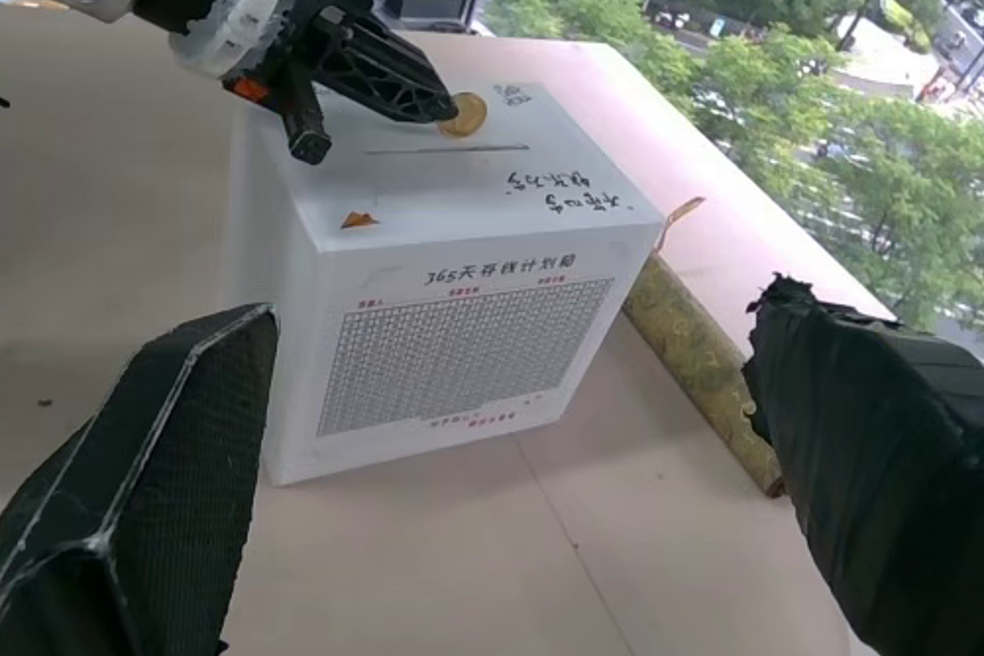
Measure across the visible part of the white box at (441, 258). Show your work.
True size ≈ 16.5 cm
Edges: (411, 126), (482, 436)
Size in the image = √((482 − 411)² + (436 − 126)²) = 318 px
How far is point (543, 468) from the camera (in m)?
0.407
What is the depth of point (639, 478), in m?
0.420
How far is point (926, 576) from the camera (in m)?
0.068
